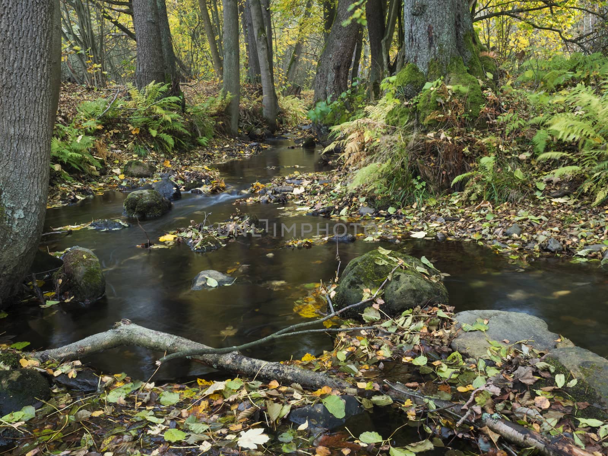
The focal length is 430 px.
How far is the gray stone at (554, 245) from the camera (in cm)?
535.5
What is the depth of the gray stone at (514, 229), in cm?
584.6
